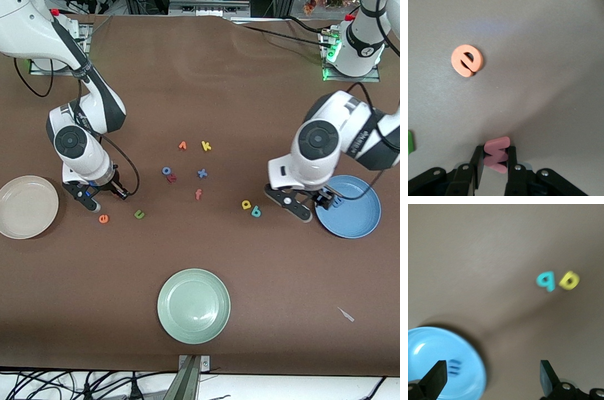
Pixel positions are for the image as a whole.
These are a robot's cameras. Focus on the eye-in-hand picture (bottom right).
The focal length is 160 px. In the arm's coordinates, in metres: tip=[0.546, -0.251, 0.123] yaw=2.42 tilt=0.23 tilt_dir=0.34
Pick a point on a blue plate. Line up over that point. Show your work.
Blue plate: pixel (412, 355)
Spot straight below the gripper: (505, 317)
Error right in the image: about -0.194 m
Error up in the image: about -0.085 m
Image right, in the arm's axes = (cos(yaw), sin(yaw)) = (cos(2.42), sin(2.42)) = (-0.751, 0.661)
Image up, in the arm's axes = (-sin(yaw), cos(yaw)) = (-0.661, -0.751)
Move = error right * image right + error up * image up = -0.194 * (-0.751, 0.661) + (-0.085) * (-0.661, -0.751) = (0.202, -0.064) m
Target = tip + move = (0.546, -0.251) + (0.202, -0.064) = (0.748, -0.315) m
Length of the move = sqrt(0.202^2 + (-0.064)^2) = 0.212 m
Already lined up (within 0.02 m)? 0.212 >= 0.02, so no
